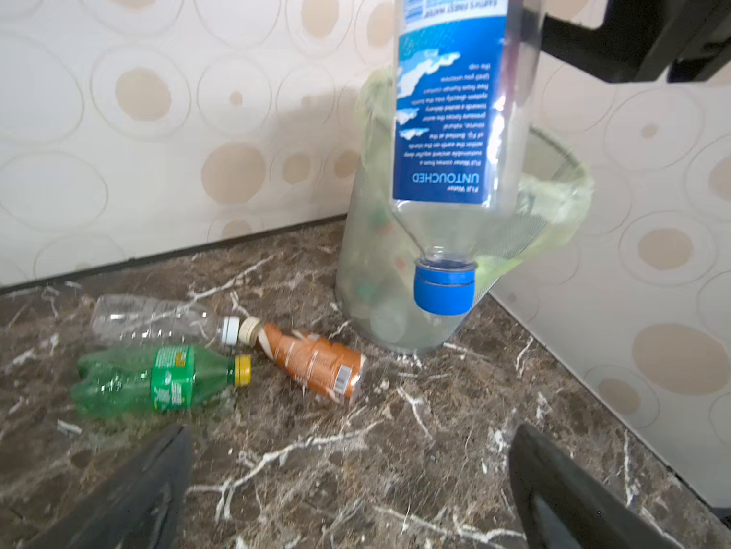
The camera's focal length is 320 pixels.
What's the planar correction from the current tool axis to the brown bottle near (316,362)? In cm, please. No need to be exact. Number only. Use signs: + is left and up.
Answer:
[3, -18]
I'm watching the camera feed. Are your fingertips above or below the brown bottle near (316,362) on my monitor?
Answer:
below
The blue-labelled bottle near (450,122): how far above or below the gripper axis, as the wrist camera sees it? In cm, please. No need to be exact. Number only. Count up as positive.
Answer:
8
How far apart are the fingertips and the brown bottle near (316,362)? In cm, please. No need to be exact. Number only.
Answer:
29
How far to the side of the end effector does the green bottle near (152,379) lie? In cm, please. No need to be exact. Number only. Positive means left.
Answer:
19
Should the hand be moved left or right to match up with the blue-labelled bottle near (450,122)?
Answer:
right
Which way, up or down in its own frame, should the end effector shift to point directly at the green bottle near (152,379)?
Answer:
down
